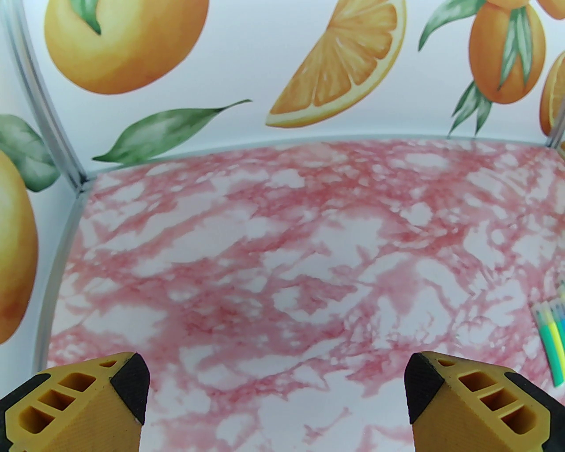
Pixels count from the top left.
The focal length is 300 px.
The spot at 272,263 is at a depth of 13.3 in.
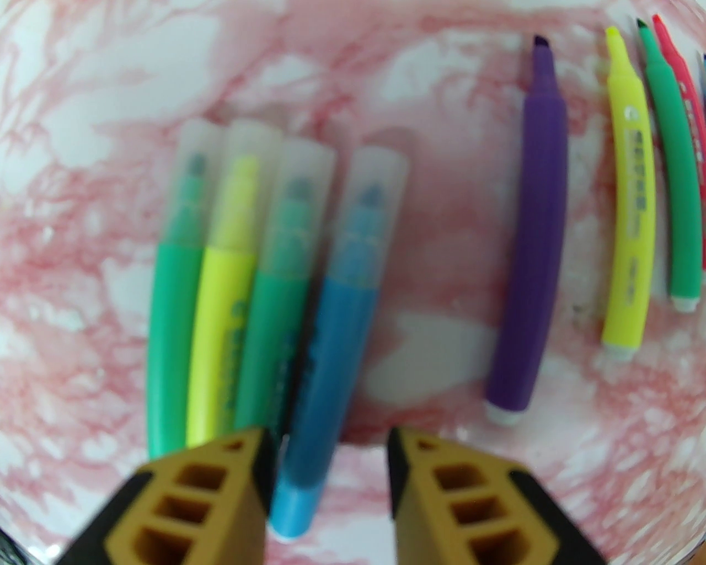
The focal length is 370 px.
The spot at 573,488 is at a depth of 4.1 in.
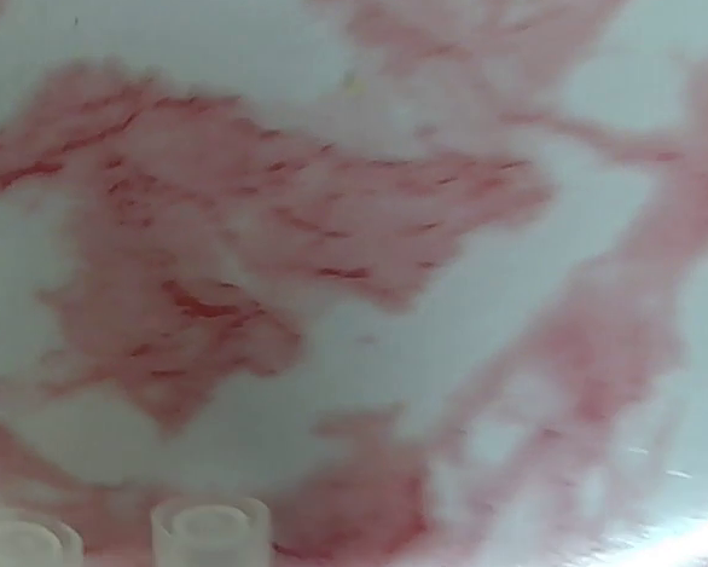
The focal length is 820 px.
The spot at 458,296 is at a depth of 4.3 in.
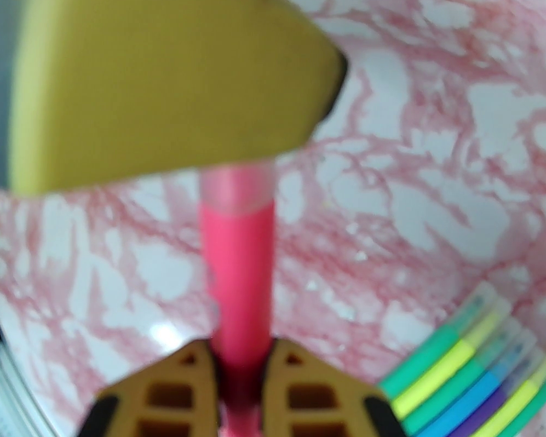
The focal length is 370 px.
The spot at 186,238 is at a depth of 10.6 in.
